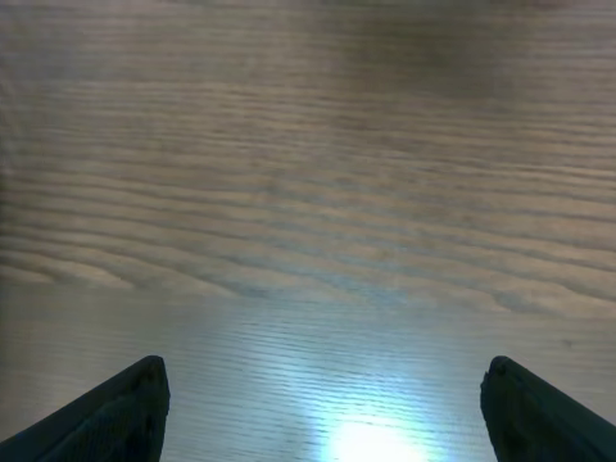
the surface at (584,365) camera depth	9.9 in
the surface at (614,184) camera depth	9.7 in
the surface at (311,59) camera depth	10.6 in
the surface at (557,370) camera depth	10.0 in
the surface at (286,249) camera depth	10.9 in
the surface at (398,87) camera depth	10.3 in
